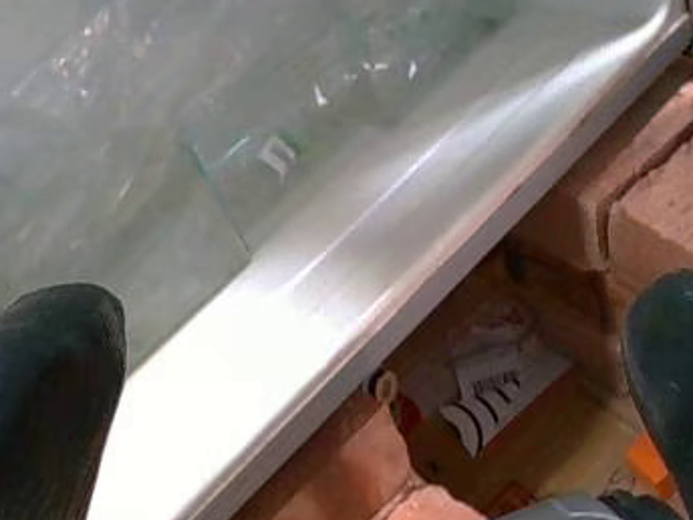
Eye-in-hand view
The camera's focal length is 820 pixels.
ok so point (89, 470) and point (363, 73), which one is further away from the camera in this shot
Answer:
I'd go with point (363, 73).
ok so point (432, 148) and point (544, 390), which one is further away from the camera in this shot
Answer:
I'd go with point (544, 390).
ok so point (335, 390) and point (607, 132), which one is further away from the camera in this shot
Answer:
I'd go with point (607, 132).
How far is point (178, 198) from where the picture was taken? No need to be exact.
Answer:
It's about 399 millimetres away.
